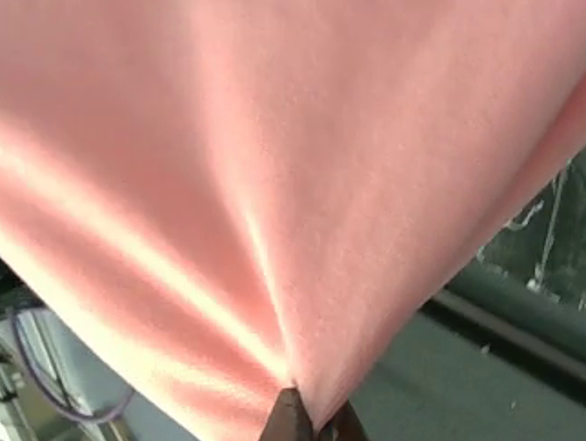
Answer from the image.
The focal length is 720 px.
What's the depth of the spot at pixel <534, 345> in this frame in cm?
28.9 cm.

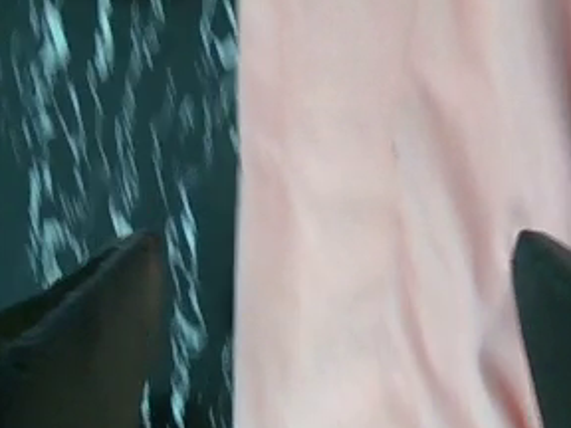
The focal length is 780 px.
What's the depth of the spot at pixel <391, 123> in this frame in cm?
35.7 cm.

